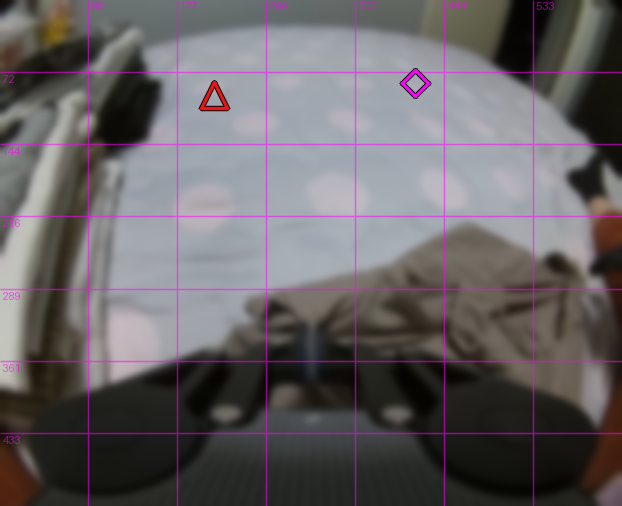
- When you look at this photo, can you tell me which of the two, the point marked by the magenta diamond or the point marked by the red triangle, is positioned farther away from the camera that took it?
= point marked by the magenta diamond
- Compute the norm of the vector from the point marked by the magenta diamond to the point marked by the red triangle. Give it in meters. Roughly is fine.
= 0.46
